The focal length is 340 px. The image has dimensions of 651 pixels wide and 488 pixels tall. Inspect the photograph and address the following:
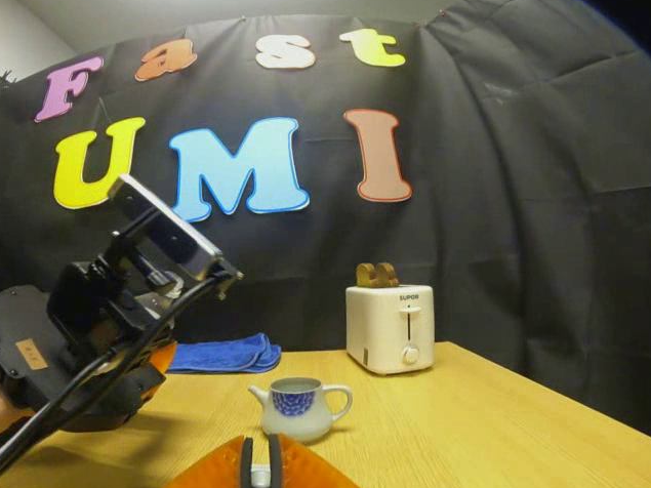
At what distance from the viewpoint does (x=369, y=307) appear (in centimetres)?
54.8

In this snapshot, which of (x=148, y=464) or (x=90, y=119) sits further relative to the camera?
(x=90, y=119)

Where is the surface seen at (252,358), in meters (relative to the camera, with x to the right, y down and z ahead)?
(-0.136, 0.249, 0.585)

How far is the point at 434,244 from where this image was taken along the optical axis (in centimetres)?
82.6

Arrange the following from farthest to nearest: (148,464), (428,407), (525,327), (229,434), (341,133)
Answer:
(341,133)
(525,327)
(428,407)
(229,434)
(148,464)

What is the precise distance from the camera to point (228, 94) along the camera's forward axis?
0.855m

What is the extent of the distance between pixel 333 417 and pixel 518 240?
0.679 m

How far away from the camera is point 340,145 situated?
0.846 meters

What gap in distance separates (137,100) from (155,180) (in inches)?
14.40

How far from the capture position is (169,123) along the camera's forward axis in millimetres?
811

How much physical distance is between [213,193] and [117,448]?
0.671 metres

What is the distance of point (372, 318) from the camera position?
0.539 meters

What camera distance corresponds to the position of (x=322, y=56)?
92.5 centimetres

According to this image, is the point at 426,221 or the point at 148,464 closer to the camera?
the point at 148,464

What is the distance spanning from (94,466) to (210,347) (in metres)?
0.479

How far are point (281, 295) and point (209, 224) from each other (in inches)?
10.31

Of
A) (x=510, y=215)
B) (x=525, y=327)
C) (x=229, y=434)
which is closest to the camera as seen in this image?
(x=229, y=434)

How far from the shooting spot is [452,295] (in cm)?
79.2

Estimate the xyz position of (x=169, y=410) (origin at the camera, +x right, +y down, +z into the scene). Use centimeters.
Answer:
(-20.6, 25.5, 35.5)

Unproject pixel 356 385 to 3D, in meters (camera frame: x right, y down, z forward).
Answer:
(0.057, 0.249, 0.473)

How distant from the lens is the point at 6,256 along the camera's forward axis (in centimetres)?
63.1

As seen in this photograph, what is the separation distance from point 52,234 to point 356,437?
92.5cm

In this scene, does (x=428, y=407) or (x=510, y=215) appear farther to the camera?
(x=510, y=215)
